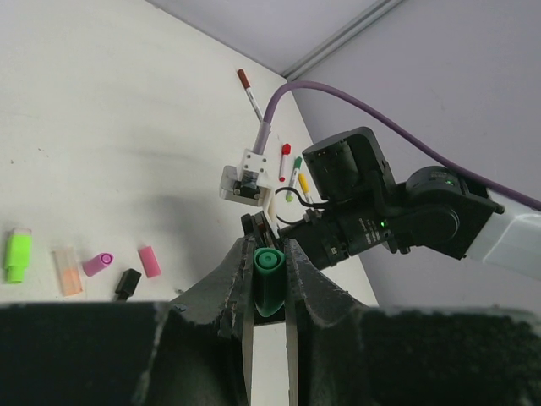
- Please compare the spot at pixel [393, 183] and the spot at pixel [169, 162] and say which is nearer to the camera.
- the spot at pixel [393, 183]
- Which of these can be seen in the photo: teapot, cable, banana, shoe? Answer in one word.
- Cable
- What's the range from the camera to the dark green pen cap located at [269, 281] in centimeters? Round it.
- 12 centimetres
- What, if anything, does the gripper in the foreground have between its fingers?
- It has a green, rounded cylindrical object between its fingers.
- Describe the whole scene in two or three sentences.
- A dark gripper in the foreground reaches over a white table, with another black robotic arm and a purple cable on the right. Small colourful items, some of them looking like markers and caps, are scattered on the table. A plain grey surface fills the background on the right.
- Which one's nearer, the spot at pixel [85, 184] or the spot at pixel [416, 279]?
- the spot at pixel [85, 184]
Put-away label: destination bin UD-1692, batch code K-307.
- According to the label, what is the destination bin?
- Bin UD-1692
